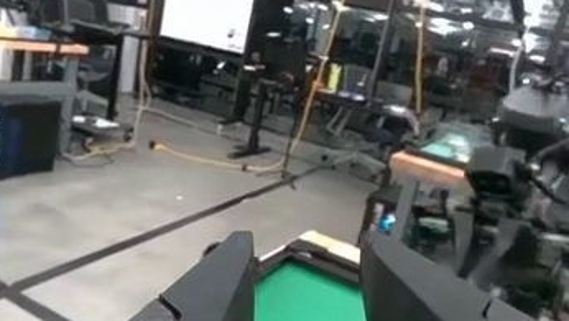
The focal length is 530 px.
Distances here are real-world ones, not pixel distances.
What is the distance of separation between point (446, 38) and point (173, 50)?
8.832 ft

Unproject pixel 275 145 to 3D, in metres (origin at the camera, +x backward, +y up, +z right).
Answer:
(-5.021, 0.139, -0.090)

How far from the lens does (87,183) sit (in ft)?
10.817

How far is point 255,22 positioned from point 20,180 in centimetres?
273.9

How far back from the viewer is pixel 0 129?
2.929 m

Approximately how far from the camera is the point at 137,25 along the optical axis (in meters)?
3.802

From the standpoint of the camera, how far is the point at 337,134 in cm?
485.4

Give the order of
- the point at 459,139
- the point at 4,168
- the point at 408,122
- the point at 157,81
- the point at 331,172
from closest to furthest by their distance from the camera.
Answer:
the point at 459,139 < the point at 4,168 < the point at 408,122 < the point at 331,172 < the point at 157,81

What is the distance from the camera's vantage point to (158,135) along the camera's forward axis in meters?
4.685

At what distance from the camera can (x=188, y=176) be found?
12.545 feet

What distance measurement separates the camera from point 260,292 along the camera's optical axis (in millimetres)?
791

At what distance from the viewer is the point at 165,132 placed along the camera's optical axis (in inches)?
191.28

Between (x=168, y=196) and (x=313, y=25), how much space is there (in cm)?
227.4

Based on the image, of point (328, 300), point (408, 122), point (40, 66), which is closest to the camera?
point (328, 300)

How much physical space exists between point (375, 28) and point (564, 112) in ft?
13.976

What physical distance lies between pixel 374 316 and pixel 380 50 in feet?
15.352

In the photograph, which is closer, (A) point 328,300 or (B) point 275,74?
(A) point 328,300

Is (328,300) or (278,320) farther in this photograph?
(328,300)

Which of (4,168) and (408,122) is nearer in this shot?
(4,168)

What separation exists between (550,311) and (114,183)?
9.934 ft

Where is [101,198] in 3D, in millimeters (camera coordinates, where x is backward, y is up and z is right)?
(-3110, -224, -1089)

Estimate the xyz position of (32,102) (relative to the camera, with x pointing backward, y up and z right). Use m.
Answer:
(-3.071, 0.340, -1.492)

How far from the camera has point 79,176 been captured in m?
3.363
